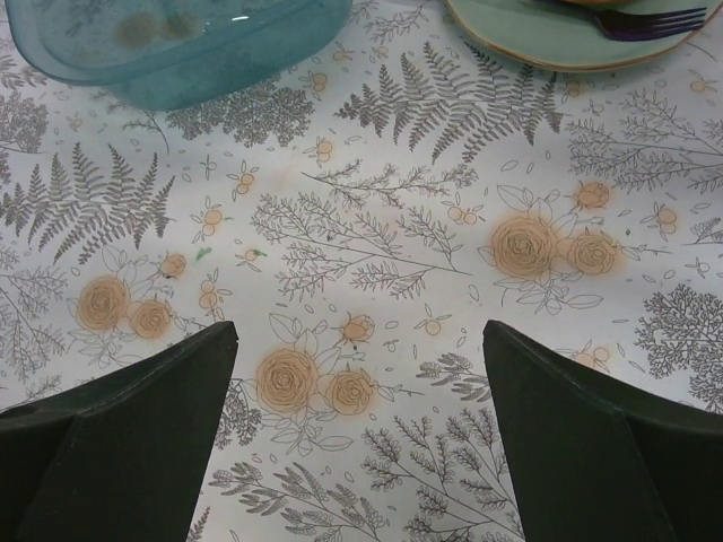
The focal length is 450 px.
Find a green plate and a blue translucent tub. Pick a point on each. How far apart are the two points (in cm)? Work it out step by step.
Green plate: pixel (546, 36), depth ≈ 30.4 cm
Blue translucent tub: pixel (162, 53), depth ≈ 26.5 cm
Offset in the image plane ≈ 25.0 cm
Depth offset = 30.4 − 26.5 = 3.9 cm
Total distance = √(offset in the image plane² + depth offset²) = √(25.0² + 3.9²) = 25.3 cm
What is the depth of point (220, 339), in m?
0.133
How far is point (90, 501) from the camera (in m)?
0.071
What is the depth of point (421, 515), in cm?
24.8
